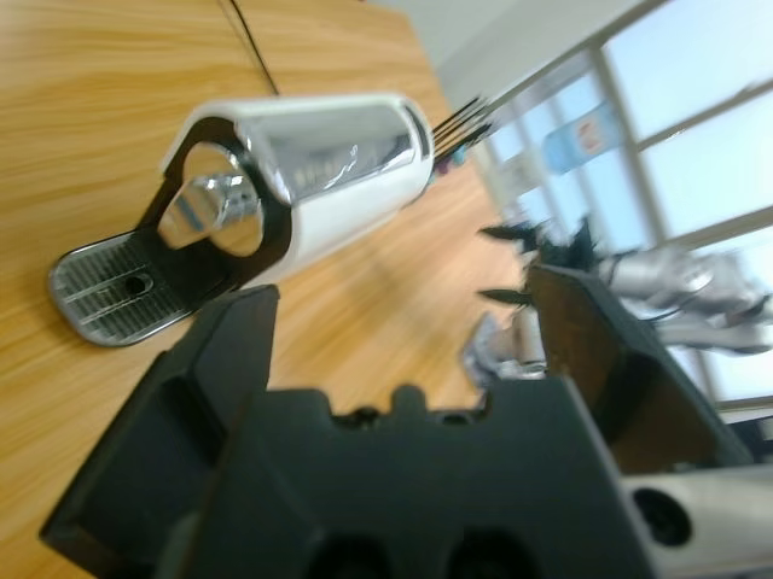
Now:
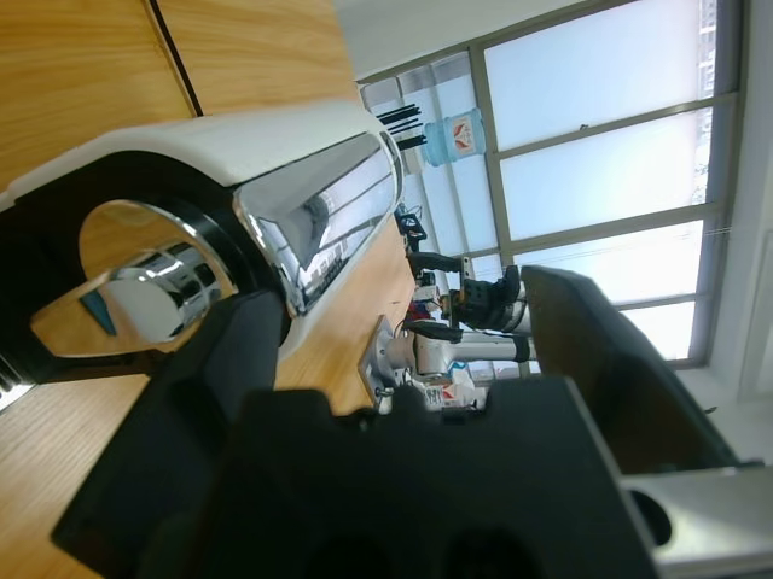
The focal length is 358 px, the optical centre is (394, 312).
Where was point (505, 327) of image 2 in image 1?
hidden
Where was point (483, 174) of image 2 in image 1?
[621, 170]
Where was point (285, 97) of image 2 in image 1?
hidden
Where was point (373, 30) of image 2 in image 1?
[482, 63]
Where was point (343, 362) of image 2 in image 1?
[440, 349]
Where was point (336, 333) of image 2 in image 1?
[432, 321]
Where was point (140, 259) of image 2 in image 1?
[201, 177]
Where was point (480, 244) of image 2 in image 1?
[628, 246]
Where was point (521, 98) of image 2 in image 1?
[656, 79]
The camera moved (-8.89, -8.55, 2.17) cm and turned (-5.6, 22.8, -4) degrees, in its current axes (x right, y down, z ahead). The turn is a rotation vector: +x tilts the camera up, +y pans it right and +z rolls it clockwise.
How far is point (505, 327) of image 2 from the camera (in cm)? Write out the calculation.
In image 1: hidden, so can't triangulate
Estimated depth ≈ 48.2 cm
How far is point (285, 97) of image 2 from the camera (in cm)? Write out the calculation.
In image 1: hidden, so can't triangulate
Estimated depth ≈ 55.3 cm
